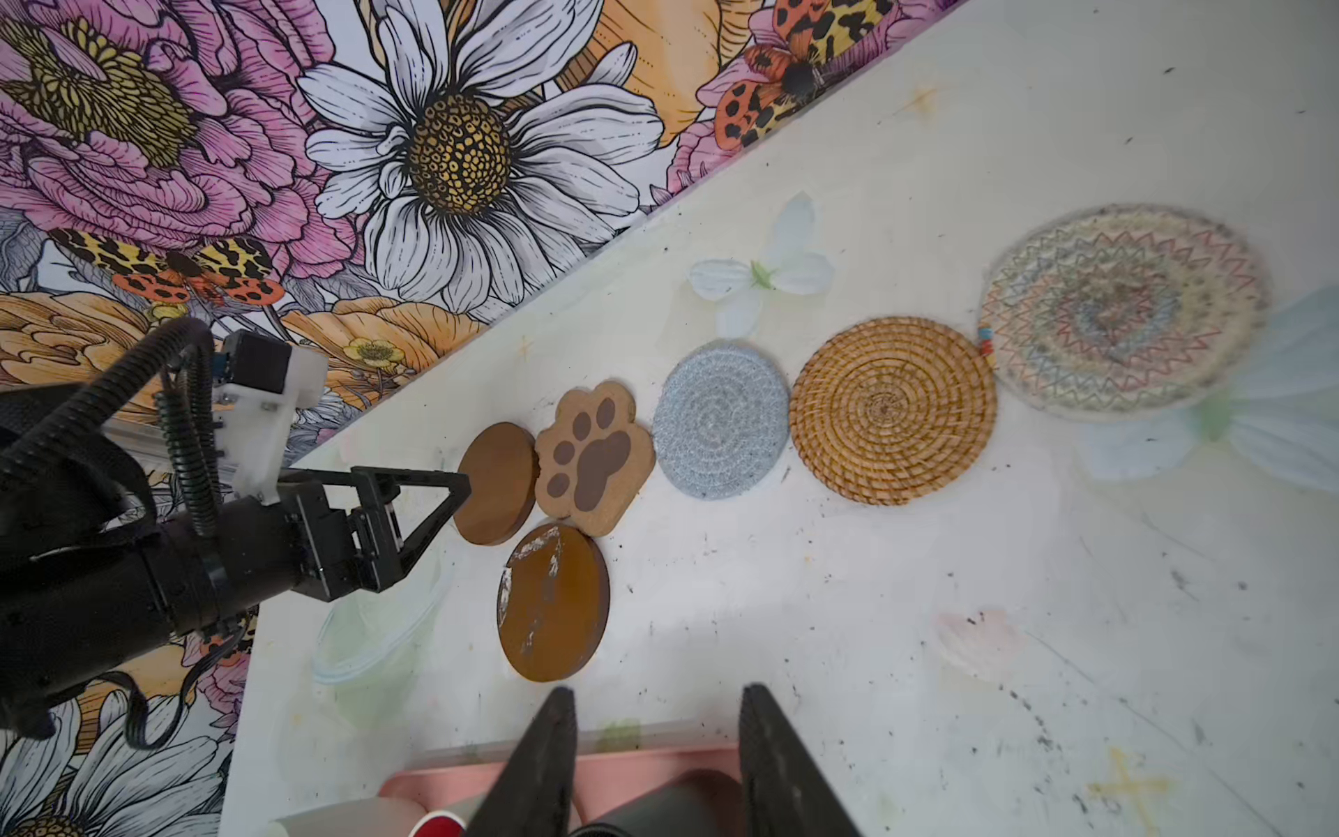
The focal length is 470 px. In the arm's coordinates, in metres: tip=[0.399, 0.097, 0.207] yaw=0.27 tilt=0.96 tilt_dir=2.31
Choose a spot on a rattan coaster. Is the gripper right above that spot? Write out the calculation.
Rattan coaster: at (895, 388)
Where the gripper would land: (853, 655)
Gap right in the picture ≈ 0.043 m
Gap up in the picture ≈ 0.134 m
Picture right, in the arm's axes = (cos(yaw), sin(yaw)) = (cos(0.27), sin(0.27)) = (0.964, 0.267)
Picture up, in the arm's axes = (-sin(yaw), cos(yaw)) = (-0.267, 0.964)
Move = gap right · picture right + gap up · picture up = 0.043 · (0.964, 0.267) + 0.134 · (-0.267, 0.964) = (0.006, 0.141) m
New position = tip + move = (0.399, 0.097) + (0.006, 0.141) = (0.405, 0.238) m
Distance to move = √(0.006² + 0.141²) = 0.141 m
Lined up (within 0.02 m)? 0.141 ≥ 0.02, so no
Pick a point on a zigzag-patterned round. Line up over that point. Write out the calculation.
Zigzag-patterned round: at (1127, 298)
Where the gripper would land: (853, 655)
Gap right in the picture ≈ 0.148 m
Gap up in the picture ≈ 0.153 m
Picture right, in the arm's axes = (cos(yaw), sin(yaw)) = (cos(0.27), sin(0.27)) = (0.964, 0.267)
Picture up, in the arm's axes = (-sin(yaw), cos(yaw)) = (-0.267, 0.964)
Move = gap right · picture right + gap up · picture up = 0.148 · (0.964, 0.267) + 0.153 · (-0.267, 0.964) = (0.102, 0.187) m
New position = tip + move = (0.399, 0.097) + (0.102, 0.187) = (0.501, 0.284) m
Distance to move = √(0.102² + 0.187²) = 0.213 m
Lined up before moving (within 0.02 m)? 0.213 ≥ 0.02, so no
